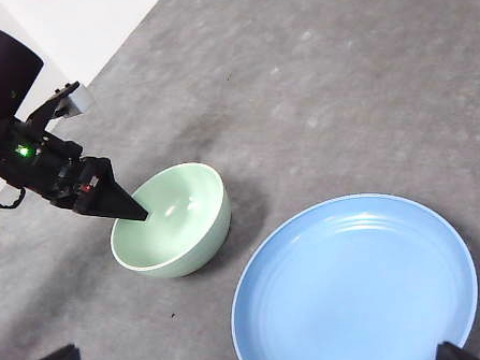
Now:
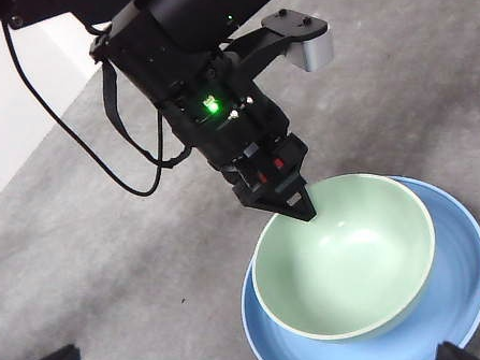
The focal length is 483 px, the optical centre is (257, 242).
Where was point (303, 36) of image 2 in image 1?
moved
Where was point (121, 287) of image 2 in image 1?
[111, 301]
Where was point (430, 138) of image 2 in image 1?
[418, 157]
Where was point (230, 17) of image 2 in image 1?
moved
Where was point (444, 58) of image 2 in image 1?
[431, 79]
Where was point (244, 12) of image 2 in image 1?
moved
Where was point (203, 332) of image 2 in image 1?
[193, 347]
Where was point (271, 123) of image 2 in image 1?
moved
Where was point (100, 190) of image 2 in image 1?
hidden
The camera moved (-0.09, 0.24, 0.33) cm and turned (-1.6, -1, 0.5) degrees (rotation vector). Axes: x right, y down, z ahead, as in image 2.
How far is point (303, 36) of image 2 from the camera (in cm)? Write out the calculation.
Same point in image 1: it moved, so can't triangulate
Estimated depth ~ 31.0 cm
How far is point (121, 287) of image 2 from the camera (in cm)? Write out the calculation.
Same point in image 1: (111, 301)
Lens distortion: small
With the camera's turn undone = (111, 301) rotated by (1.6, 1, -0.5) degrees = (121, 288)
Shift in y = 288 - 287 = 1 px, too small to triangulate
Estimated depth ~ 53.6 cm
